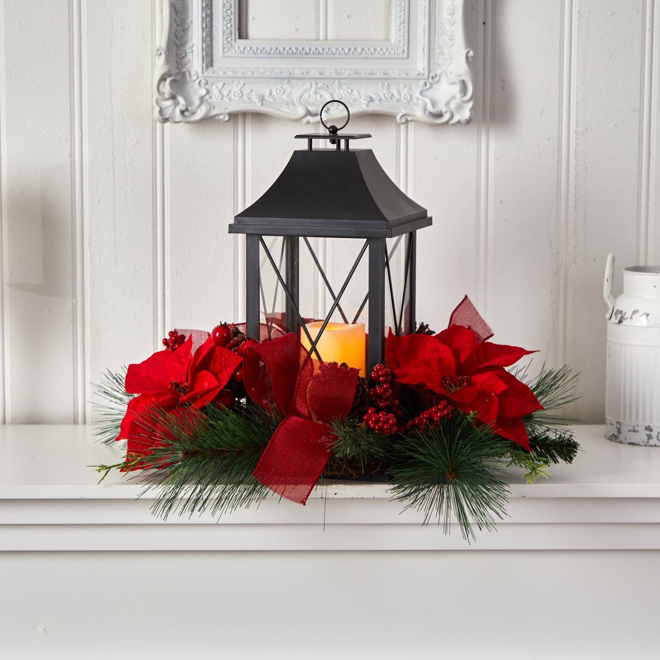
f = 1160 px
A string stretched from the black metal lantern at (334, 214) to the led pillar candle at (338, 343) would measure 5.0 in.
The real width of the black metal lantern is roughly 7.1 in.
Straight-line distance, the artificial greenery at (409, 460) to the red burlap ribbon bow at (301, 410): 4.5 in.
Tip to tip, the artificial greenery at (409, 460) measures about 18.0 in.
From the lens, the led pillar candle at (338, 343) is about 44.5 in away.
Measured from the camera, the red burlap ribbon bow is 43.6 in away.
